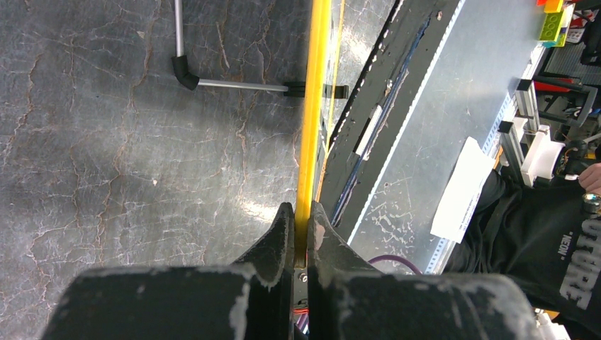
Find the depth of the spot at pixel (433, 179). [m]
0.569 meters

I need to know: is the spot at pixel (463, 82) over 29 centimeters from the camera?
yes

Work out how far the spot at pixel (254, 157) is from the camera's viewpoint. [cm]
29.2 centimeters

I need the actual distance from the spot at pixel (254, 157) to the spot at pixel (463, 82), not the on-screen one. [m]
0.433 meters

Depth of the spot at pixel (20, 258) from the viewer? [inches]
7.7 inches

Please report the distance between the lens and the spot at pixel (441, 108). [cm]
50.8 centimeters

